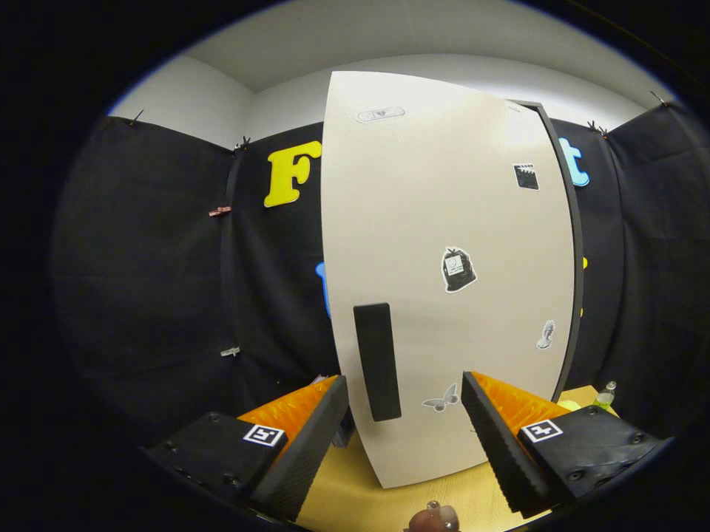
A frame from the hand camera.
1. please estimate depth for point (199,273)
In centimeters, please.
about 84 centimeters
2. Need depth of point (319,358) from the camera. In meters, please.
about 0.86 meters
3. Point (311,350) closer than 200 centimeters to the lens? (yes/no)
yes
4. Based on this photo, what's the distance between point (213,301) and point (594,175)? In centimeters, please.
about 166 centimeters
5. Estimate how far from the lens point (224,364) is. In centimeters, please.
about 84 centimeters
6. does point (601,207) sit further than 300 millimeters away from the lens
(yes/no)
yes
